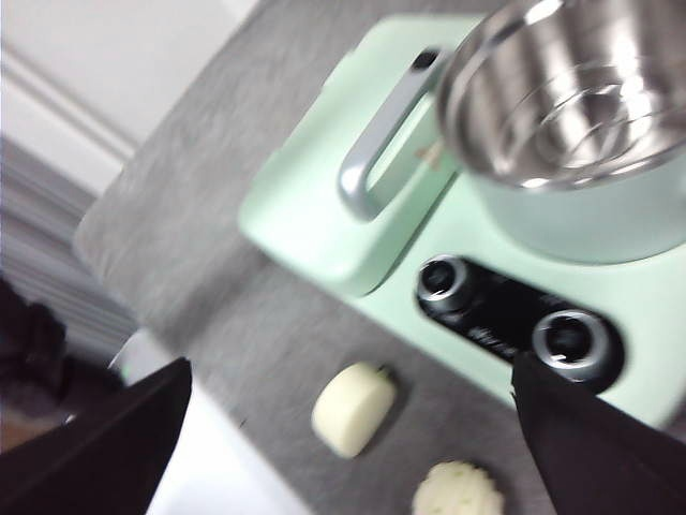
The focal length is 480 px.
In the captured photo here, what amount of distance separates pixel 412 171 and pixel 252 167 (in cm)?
32.5

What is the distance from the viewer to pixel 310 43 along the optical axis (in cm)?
69.4

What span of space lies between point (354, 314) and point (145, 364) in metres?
0.267

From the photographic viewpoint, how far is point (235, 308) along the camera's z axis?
0.506 meters

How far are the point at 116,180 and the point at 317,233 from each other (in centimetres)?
58.5

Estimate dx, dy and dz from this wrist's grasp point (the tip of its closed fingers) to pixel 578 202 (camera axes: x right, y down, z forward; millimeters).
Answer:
(107, -55, 108)

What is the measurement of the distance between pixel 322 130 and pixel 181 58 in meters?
1.223

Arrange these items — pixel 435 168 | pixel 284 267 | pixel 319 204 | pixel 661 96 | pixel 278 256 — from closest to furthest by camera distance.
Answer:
pixel 661 96 → pixel 435 168 → pixel 319 204 → pixel 278 256 → pixel 284 267

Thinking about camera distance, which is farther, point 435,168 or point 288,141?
point 288,141

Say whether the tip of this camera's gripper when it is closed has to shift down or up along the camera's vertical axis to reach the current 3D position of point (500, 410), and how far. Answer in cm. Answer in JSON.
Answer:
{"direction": "down", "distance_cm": 7.3}

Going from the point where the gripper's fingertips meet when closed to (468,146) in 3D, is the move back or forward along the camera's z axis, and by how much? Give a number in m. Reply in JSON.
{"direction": "forward", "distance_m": 0.140}

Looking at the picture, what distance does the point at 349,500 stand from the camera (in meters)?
0.348

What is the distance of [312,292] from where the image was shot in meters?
0.461

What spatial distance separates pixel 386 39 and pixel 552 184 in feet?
0.917

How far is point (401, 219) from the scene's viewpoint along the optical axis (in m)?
0.342

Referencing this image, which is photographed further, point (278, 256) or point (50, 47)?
point (50, 47)

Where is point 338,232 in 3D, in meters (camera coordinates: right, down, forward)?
(-0.010, -0.017, 0.355)

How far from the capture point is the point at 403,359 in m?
0.378

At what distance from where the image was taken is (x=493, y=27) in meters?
0.276

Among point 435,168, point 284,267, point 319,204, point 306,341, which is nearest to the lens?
point 435,168

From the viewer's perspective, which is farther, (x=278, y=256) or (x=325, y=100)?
(x=325, y=100)

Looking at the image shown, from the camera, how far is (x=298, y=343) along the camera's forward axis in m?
0.440

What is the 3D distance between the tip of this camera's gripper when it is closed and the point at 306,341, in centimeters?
32.0

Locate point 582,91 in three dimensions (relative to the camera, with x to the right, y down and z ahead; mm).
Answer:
(130, -92, 273)

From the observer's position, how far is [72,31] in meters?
1.238

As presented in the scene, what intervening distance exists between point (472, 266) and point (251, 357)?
24.3cm

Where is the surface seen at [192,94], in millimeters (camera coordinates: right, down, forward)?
(-268, -272, 819)
